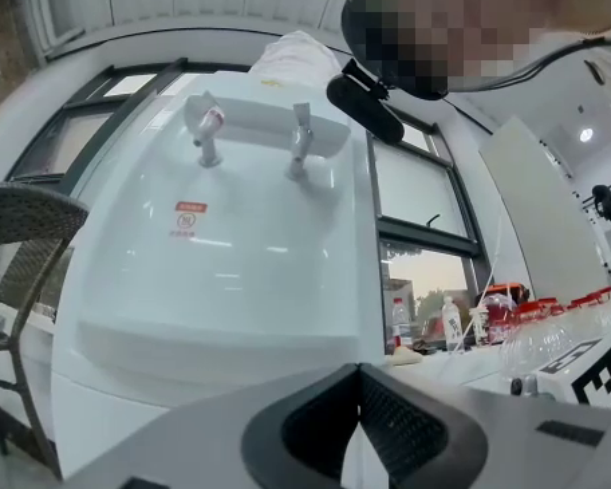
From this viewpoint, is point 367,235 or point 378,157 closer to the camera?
point 367,235

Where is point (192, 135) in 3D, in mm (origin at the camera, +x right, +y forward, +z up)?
(-154, 252, 144)

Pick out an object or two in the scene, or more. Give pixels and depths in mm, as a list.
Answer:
- dispenser (229, 248): 200 mm

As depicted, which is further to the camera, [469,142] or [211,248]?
[469,142]

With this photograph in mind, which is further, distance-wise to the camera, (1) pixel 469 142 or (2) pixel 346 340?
(1) pixel 469 142

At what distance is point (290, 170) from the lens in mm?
258

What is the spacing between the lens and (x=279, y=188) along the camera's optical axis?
0.245 metres

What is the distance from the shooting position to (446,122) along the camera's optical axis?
160.3 centimetres

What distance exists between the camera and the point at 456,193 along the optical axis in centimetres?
132.0

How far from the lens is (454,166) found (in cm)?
142.2

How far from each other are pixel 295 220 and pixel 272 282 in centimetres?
7.4

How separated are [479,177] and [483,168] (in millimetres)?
82

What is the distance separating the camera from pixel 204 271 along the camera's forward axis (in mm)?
185

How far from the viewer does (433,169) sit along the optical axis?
4.619 ft

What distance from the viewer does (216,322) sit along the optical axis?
16.7cm

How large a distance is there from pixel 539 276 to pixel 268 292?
137.7 cm

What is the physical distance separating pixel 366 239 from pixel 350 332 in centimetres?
9.7

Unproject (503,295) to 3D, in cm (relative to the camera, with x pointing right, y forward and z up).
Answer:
(108.0, 75.9, -26.2)
